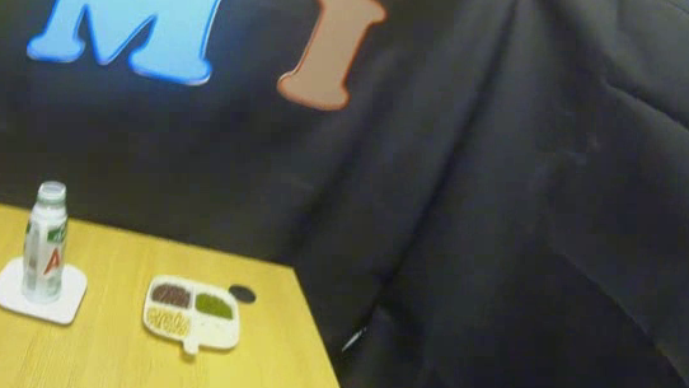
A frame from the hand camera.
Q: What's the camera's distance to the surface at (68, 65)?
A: 60.5cm
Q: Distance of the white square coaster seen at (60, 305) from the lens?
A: 48.1cm
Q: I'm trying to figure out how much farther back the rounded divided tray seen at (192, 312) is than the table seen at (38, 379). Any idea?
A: 25.3cm
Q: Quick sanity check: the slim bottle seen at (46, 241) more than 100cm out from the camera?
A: no
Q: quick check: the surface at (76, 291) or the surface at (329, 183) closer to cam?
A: the surface at (76, 291)
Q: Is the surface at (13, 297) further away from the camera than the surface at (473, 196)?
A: no
